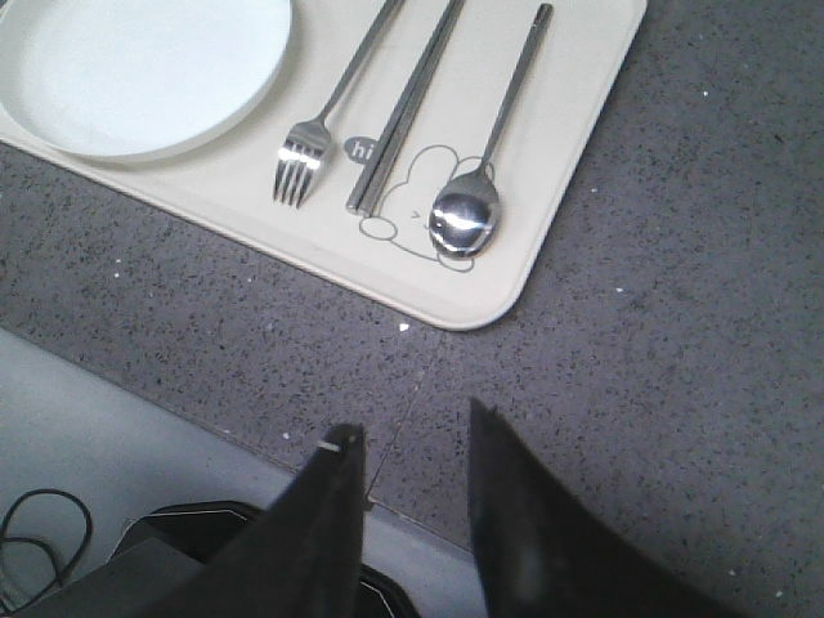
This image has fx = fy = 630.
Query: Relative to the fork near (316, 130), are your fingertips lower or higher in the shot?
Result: lower
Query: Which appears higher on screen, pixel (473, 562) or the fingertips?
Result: the fingertips
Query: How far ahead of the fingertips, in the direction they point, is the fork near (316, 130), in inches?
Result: 10.5 inches
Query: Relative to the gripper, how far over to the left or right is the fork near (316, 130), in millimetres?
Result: left by 57 millimetres
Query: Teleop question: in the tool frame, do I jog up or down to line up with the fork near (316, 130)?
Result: up
